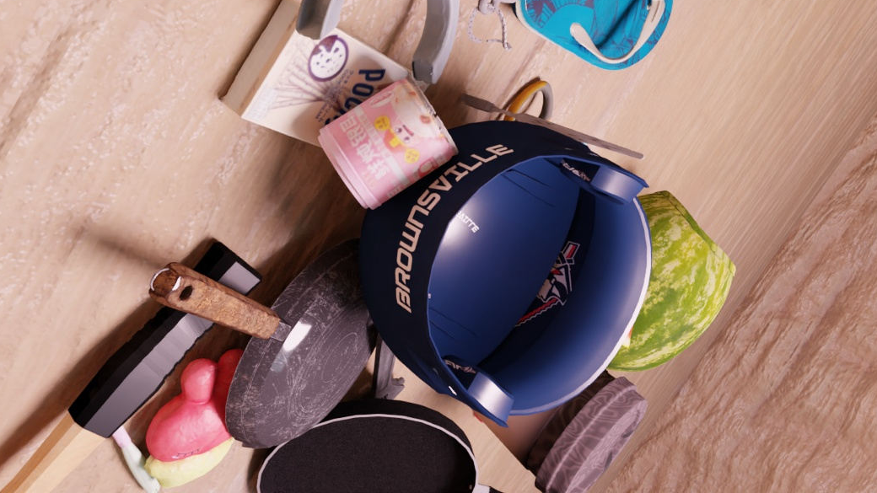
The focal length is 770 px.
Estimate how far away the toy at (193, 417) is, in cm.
63.5
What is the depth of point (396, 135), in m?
0.506
